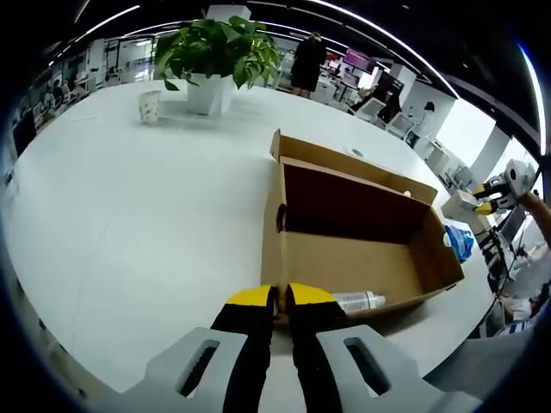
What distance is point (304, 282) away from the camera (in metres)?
0.199

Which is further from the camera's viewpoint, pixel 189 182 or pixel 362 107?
pixel 362 107

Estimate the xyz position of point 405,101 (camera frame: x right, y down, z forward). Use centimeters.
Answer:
(451.9, -378.6, 471.3)

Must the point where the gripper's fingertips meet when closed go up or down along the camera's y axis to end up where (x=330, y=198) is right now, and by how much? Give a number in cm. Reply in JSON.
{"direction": "up", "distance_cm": 5.9}

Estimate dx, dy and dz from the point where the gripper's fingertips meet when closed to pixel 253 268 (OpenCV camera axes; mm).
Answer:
(-30, 25, 77)

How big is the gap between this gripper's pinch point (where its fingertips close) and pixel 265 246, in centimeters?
7.6

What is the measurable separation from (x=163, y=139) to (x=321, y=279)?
0.412 meters

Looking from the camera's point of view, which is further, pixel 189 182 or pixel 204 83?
pixel 204 83

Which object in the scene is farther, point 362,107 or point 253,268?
point 362,107

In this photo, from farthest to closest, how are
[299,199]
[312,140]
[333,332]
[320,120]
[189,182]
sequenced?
[320,120] → [312,140] → [189,182] → [299,199] → [333,332]

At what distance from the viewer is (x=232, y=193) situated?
27.4cm

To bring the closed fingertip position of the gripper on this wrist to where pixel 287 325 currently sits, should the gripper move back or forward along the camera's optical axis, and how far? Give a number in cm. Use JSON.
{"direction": "forward", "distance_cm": 3.5}

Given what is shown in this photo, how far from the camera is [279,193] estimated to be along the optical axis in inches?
6.63

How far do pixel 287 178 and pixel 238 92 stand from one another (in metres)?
0.704

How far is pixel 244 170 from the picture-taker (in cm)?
31.8

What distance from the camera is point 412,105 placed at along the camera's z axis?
4421mm

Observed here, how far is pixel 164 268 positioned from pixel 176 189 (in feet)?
0.422

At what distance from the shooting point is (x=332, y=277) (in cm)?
21.3

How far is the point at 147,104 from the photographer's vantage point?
1.054ft

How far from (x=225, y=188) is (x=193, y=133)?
0.665 ft

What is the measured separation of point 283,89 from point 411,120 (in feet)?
7.342

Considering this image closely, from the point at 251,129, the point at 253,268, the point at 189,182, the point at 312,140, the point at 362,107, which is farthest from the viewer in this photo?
the point at 362,107

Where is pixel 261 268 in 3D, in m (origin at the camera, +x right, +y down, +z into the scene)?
(-0.023, 0.074, 0.201)

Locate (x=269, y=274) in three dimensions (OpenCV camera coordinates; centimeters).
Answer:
(-0.9, 5.6, 13.8)

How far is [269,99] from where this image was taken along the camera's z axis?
70.2cm

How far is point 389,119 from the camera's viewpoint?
240.5cm

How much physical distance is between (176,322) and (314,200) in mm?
219
